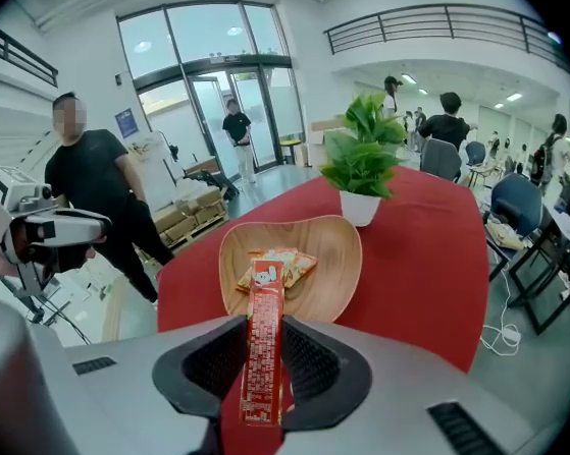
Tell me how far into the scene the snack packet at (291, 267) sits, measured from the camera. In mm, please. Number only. 264
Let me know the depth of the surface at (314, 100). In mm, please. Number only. 3332
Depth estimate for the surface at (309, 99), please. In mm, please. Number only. 3247
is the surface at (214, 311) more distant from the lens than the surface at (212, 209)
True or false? false
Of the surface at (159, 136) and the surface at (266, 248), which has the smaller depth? surface at (266, 248)
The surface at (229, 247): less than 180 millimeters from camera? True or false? false
